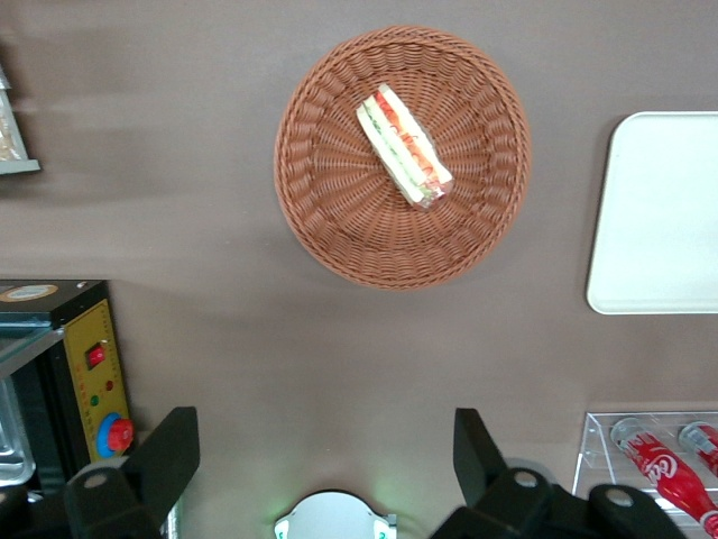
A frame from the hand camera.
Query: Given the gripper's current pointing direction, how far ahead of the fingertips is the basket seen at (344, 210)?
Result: The basket seen at (344, 210) lies ahead of the gripper tips, along the gripper axis, by 408 mm.
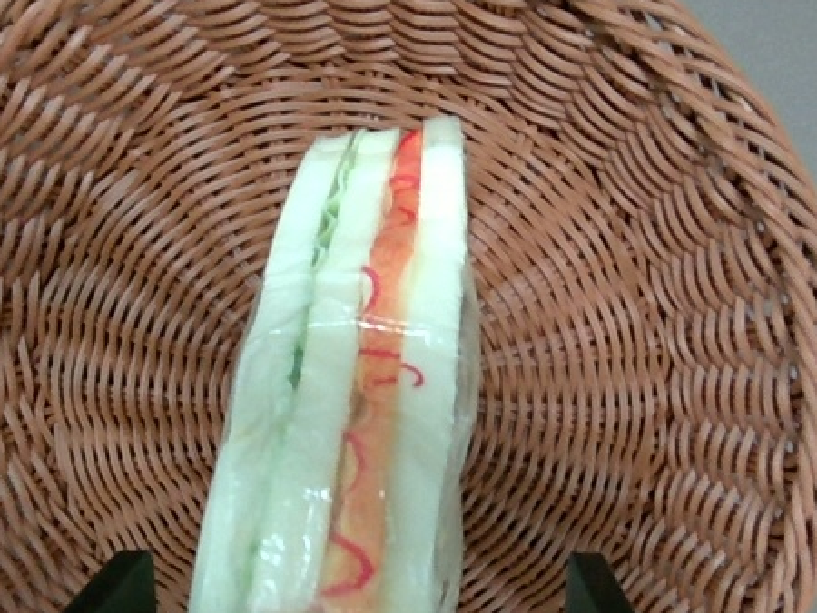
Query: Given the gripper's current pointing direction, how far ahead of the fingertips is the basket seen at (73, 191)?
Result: The basket seen at (73, 191) lies ahead of the gripper tips, along the gripper axis, by 85 mm.
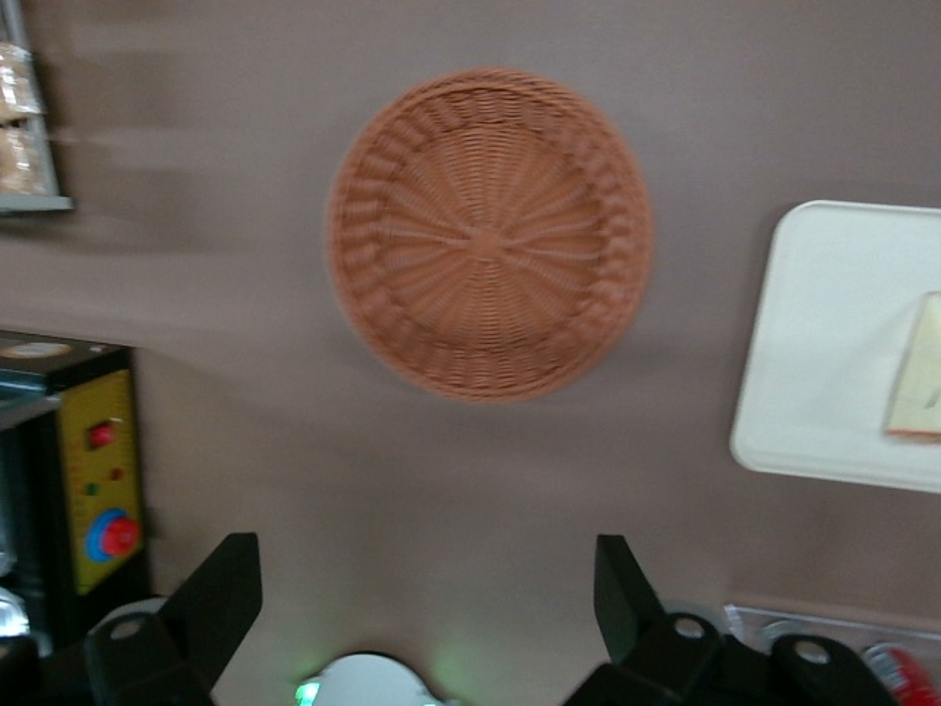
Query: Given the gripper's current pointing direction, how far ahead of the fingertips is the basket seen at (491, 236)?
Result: The basket seen at (491, 236) lies ahead of the gripper tips, along the gripper axis, by 409 mm.
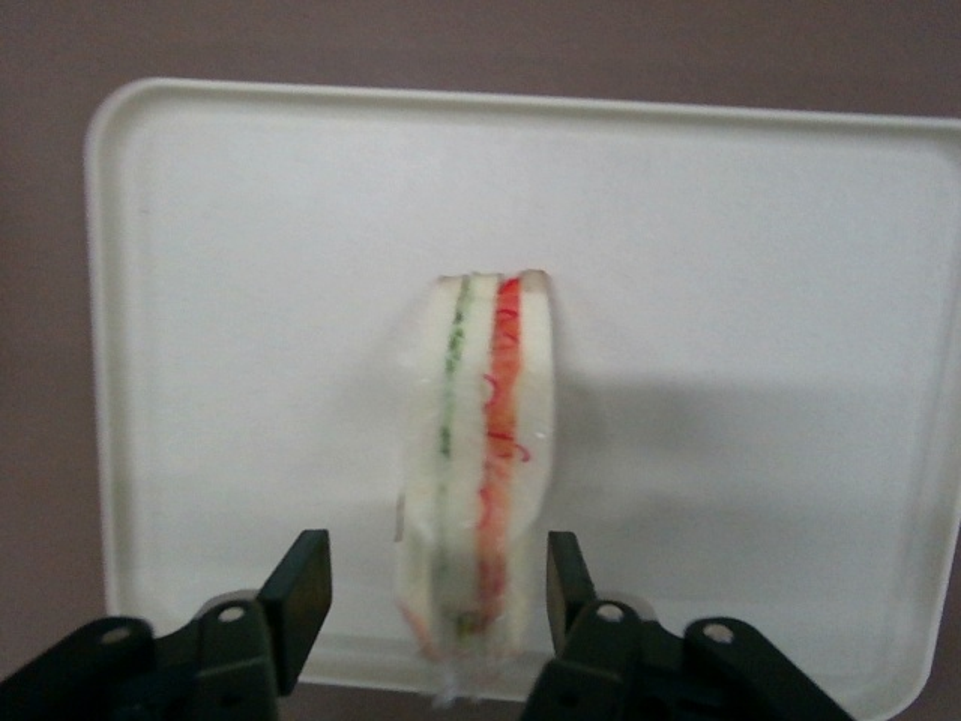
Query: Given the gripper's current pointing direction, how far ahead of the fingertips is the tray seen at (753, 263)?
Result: The tray seen at (753, 263) lies ahead of the gripper tips, along the gripper axis, by 96 mm.
